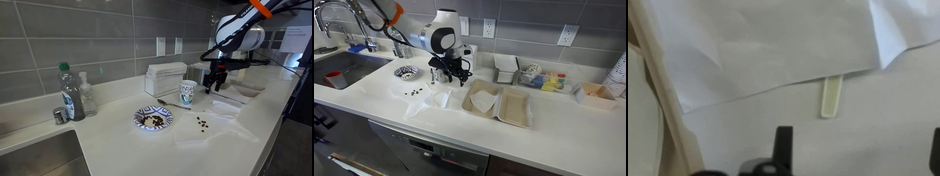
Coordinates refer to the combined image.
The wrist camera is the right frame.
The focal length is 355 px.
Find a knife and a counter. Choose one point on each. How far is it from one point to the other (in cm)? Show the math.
Knife: pixel (832, 99), depth ≈ 20.7 cm
Counter: pixel (888, 110), depth ≈ 21.1 cm
Offset across the image ≈ 3.4 cm
Depth offset = 21.1 − 20.7 = 0.4 cm
Straight-line distance = √(offset across the image² + depth offset²) = √(3.4² + 0.4²) = 3.4 cm
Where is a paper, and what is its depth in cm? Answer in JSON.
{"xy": [774, 16], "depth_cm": 18.3}
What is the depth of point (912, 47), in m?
0.195
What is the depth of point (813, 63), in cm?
19.4
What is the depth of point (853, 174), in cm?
23.0
